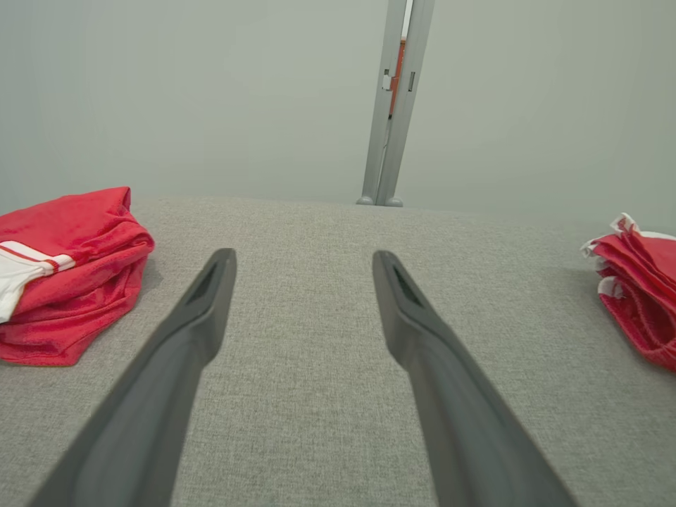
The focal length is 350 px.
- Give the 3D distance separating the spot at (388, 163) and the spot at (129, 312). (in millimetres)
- Roughly 616mm.
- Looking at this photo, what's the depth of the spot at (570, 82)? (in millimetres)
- Maybe 692mm.
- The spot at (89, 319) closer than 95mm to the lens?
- No
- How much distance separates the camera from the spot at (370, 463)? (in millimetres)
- Roughly 184mm from the viewpoint.
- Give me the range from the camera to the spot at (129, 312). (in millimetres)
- It's roughly 245mm from the lens.
